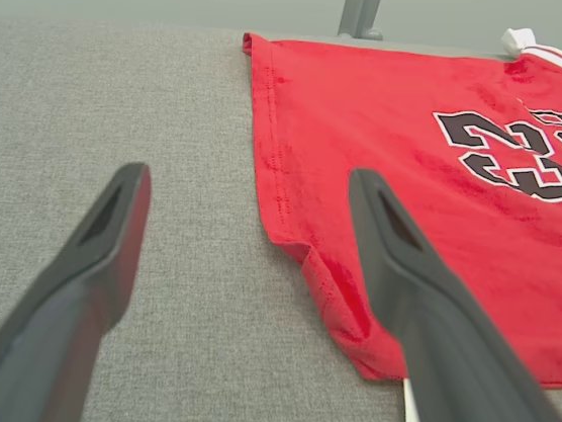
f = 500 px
the spot at <424, 326> distance from lens: 76 millimetres
distance the spot at <82, 274> to the spot at <411, 130>: 312 millimetres
the spot at <370, 159> depth value: 315 millimetres
camera-to-spot at <411, 130> distance: 354 millimetres
